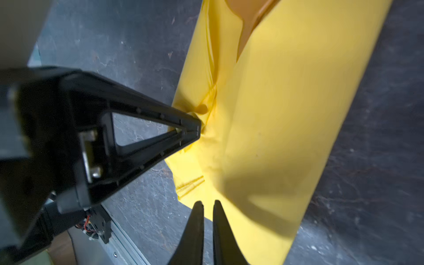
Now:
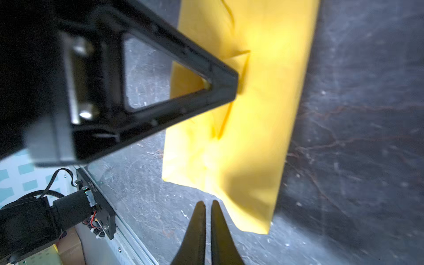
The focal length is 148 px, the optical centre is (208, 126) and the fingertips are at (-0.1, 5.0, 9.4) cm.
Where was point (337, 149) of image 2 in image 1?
[359, 205]
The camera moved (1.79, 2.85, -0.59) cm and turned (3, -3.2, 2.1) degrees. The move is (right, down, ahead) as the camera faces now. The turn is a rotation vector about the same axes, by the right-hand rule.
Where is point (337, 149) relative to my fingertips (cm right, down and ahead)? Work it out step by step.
Same point in image 1: (359, 205)
Lens distortion: small
Corrected for the turn = (359, 205) rotated by (-3, 3.2, -2.1) degrees = (385, 214)
Parallax in y = 214 - 149 = 65 px
Pixels from centre = 214 - 126 = 88 px
Depth = (focal length * move down - pixels from centre * move ahead) / parallax = (148 * 2.85 - 88 * (-0.59)) / 65 = (421.8 - (-51.92)) / 65 = 473.72 / 65 = 7.3 cm
Right of the camera = (x - centre x) * depth / focal length = (337 - 208) * 7.3 / 148 = 6.4 cm
Down from the camera = (y - centre y) * depth / focal length = (149 - 126) * 7.3 / 148 = 1.1 cm
From the fingertips = (right, down, depth) - fingertips = (6.4, 1.1, 7.3) - (-0.1, 5.0, 9.4) = (6.5, -3.9, -2.1) cm
Would the fingertips close on that exact spot? no
